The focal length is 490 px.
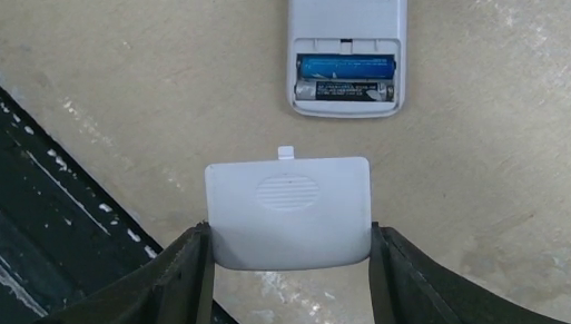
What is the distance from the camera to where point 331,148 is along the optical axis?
0.236m

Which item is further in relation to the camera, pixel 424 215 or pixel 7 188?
pixel 7 188

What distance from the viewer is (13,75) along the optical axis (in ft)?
0.841

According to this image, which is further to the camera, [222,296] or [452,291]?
[222,296]

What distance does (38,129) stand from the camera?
25.5cm

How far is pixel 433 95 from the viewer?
0.750 feet

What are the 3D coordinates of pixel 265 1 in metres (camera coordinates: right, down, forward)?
(-0.010, -0.080, 0.237)

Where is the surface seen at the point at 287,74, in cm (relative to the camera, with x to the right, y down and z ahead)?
(0.1, -4.1, 22.5)

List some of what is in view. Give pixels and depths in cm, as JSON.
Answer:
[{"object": "battery cover", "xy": [287, 208], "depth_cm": 14.3}]

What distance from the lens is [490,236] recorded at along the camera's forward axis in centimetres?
22.8

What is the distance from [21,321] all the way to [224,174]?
179 mm

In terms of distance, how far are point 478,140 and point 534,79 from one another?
0.039m

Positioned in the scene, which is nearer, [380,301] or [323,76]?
[380,301]

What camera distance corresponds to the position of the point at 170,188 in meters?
0.248

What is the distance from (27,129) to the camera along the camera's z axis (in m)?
0.255

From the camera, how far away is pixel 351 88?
22.0 centimetres

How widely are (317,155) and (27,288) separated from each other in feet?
0.541
